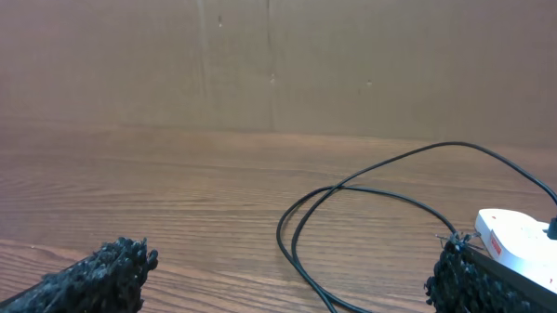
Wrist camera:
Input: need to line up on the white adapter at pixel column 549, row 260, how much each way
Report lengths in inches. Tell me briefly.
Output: Adjust 8.5 inches to the right and 4.9 inches down.
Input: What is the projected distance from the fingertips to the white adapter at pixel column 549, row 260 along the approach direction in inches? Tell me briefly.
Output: The white adapter at pixel column 549, row 260 is 4.8 inches ahead.
